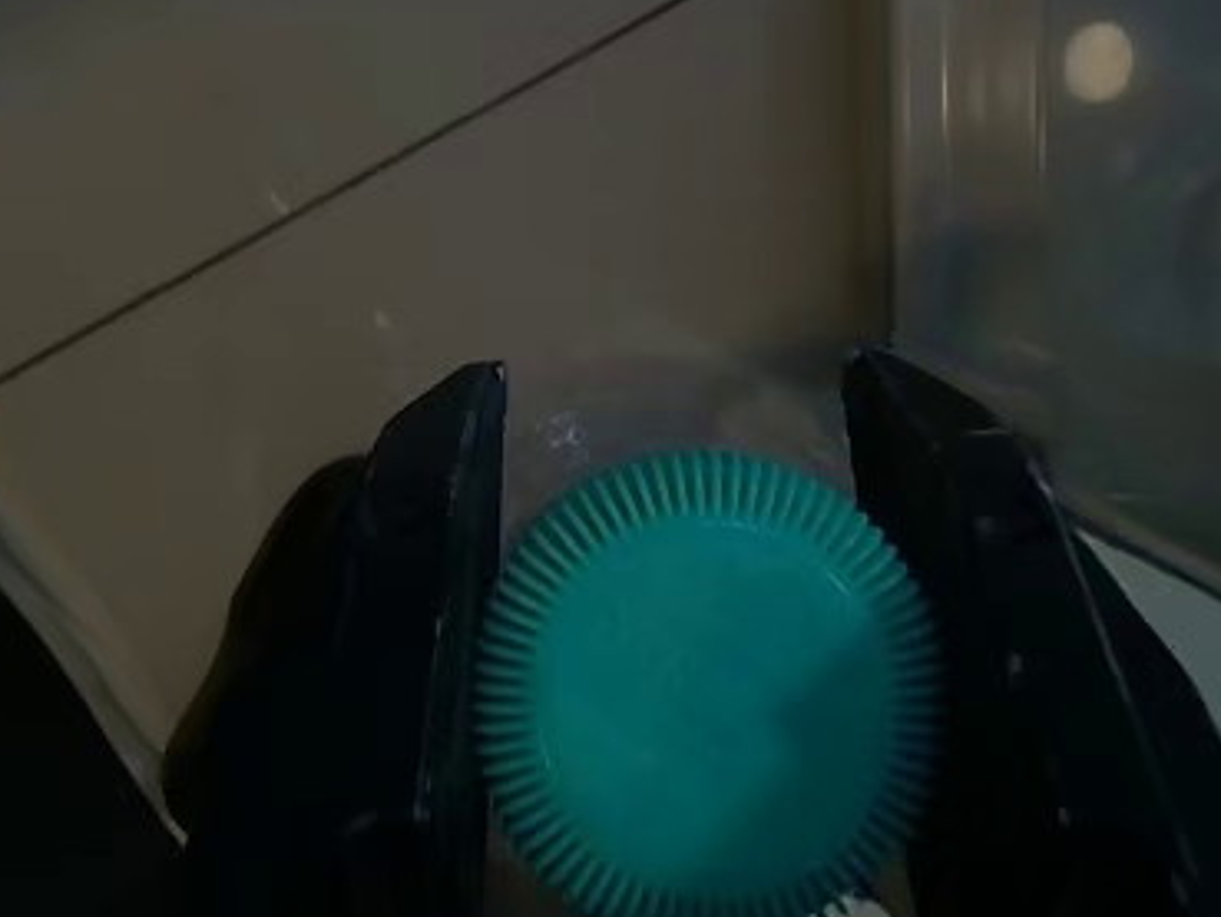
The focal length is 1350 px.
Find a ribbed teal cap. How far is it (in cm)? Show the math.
Position in the image: (709, 696)
Opposite edges: (482, 682), (935, 706)
Span in the image = sqrt((935 - 482)^2 + (706 - 682)^2) = 454 px
Actual span ≈ 2.7 cm
Distance = focal length * actual span / span in the image = 1350 * 2.7 / 454 = 8.0 cm
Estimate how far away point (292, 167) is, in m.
0.656
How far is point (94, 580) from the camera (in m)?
0.665
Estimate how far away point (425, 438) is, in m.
0.094
